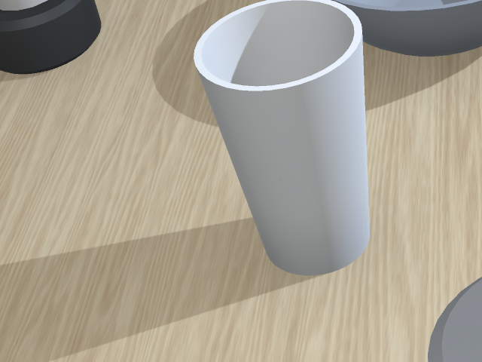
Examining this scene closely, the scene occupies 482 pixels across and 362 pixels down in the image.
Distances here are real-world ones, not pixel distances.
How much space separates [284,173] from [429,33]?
0.468ft

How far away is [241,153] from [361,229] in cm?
6.7

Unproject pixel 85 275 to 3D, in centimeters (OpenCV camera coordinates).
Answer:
(-6.9, 4.2, 53.8)

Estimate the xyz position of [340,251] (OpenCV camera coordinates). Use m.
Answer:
(0.041, 0.029, 0.503)

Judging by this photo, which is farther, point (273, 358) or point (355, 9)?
point (355, 9)

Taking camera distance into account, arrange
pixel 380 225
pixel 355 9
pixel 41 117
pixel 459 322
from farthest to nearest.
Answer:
pixel 41 117
pixel 355 9
pixel 380 225
pixel 459 322

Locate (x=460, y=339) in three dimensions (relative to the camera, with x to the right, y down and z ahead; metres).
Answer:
(0.057, 0.041, 0.318)

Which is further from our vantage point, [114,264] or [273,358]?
[114,264]

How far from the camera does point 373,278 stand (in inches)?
19.73

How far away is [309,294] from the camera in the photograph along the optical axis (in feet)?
1.644

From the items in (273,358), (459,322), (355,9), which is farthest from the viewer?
(355,9)

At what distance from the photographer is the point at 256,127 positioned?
45.5 cm

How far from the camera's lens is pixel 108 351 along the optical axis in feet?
1.633

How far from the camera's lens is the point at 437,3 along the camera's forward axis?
2.135ft

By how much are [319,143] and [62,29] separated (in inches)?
9.97

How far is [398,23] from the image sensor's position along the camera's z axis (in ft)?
1.868

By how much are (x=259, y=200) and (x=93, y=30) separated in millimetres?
238

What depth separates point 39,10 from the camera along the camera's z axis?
665mm

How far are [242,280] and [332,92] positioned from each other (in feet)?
0.347

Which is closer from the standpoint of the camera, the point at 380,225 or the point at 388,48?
the point at 380,225

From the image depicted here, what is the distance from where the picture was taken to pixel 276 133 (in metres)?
0.455

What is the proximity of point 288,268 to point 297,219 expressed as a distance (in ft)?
0.111

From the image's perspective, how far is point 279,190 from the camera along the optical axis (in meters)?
0.477
